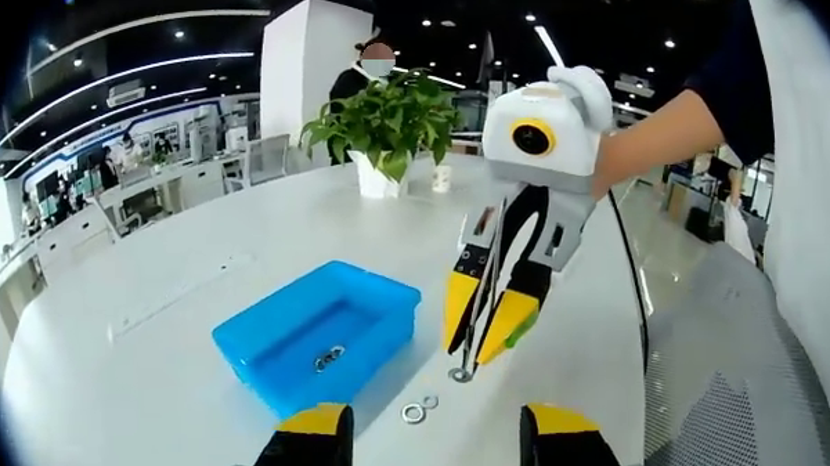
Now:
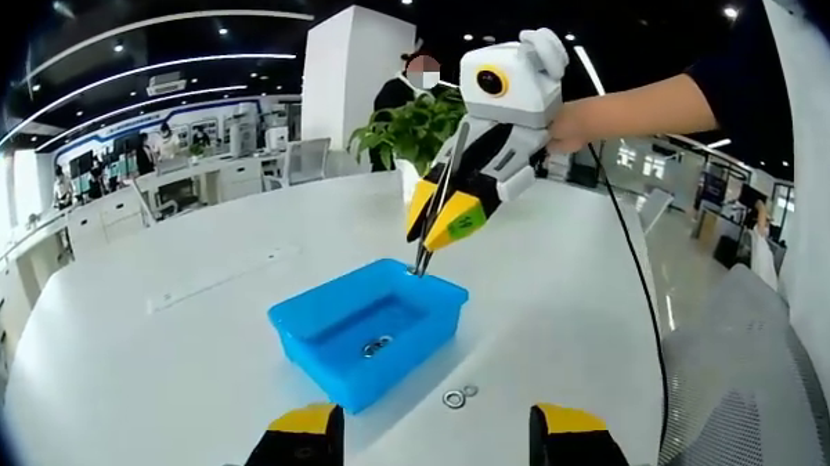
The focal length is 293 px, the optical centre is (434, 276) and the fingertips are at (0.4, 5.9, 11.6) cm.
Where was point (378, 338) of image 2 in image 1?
[329, 349]
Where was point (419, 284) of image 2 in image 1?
[371, 285]
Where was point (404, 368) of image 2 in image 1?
[358, 381]
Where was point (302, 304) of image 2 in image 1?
[245, 322]
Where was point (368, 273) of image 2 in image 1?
[316, 278]
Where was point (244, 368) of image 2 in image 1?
[198, 393]
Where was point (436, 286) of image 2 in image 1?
[387, 288]
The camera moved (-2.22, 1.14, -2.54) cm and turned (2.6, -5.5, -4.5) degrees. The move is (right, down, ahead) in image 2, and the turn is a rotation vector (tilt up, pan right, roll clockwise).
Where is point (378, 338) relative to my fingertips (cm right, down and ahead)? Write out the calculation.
Match in image 1: (329, 349)
Lens distortion: too large to triangulate
Depth: about 29.9 cm
Right of the camera: about -5.9 cm
Down from the camera: about 6.4 cm
From the fingertips = (right, down, depth) - fingertips = (-5.9, 6.4, 29.9) - (0.4, 5.9, 11.6) = (-6.3, 0.5, 18.3) cm
Would closing now pinch that exact spot? no
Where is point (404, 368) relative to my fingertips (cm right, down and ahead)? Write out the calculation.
Match in image 1: (358, 381)
Lens distortion: too large to triangulate
Depth: about 25.0 cm
Right of the camera: about -2.7 cm
Down from the camera: about 8.1 cm
From the fingertips = (right, down, depth) - fingertips = (-2.7, 8.1, 25.0) - (0.4, 5.9, 11.6) = (-3.1, 2.2, 13.4) cm
Would closing now pinch that exact spot? no
